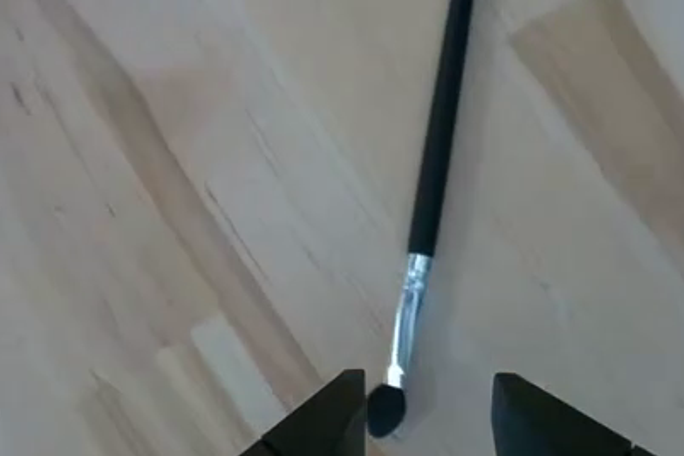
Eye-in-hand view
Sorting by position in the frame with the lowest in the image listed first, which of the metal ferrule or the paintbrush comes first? the paintbrush
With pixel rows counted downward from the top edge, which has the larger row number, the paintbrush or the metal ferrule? the paintbrush
